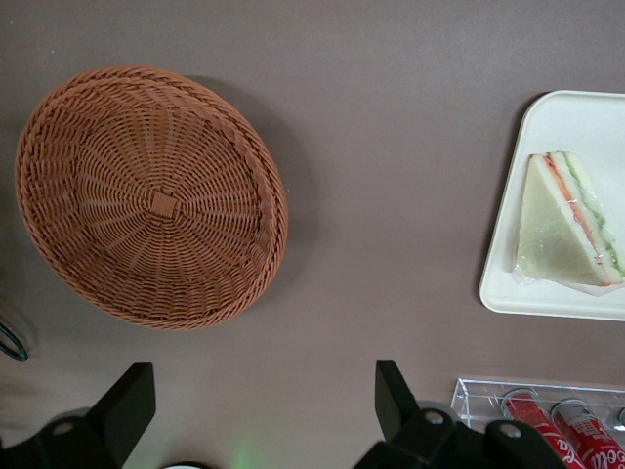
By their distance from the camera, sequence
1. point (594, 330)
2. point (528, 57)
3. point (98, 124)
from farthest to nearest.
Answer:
point (594, 330)
point (98, 124)
point (528, 57)

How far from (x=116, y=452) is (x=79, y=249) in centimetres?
40.7

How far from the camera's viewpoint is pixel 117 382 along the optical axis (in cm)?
12.5

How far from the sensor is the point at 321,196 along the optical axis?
443 mm

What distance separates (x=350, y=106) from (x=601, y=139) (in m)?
0.271

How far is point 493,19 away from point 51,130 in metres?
0.454

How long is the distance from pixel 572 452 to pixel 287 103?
52.7cm

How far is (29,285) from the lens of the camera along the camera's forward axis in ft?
1.674

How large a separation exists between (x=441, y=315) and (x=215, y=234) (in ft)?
1.013

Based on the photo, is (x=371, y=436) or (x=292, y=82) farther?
(x=371, y=436)

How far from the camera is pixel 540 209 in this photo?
409mm

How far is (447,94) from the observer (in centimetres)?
39.5

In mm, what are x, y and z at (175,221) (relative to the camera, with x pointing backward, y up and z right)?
(-444, 21, -164)

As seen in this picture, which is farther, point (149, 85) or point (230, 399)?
point (230, 399)

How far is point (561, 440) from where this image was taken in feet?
1.523

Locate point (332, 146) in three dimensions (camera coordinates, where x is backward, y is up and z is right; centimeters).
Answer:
(-42.0, 10.4, 1.9)

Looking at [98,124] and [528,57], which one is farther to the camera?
[98,124]

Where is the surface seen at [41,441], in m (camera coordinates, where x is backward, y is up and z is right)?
(-0.095, -0.051, -0.069)

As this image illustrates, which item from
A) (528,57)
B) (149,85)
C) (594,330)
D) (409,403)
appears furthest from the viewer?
(594,330)

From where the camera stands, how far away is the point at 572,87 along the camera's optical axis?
0.388 meters

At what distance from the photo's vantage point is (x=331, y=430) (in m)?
0.589

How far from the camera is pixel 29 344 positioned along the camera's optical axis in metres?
0.549

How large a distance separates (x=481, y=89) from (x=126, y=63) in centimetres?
37.3
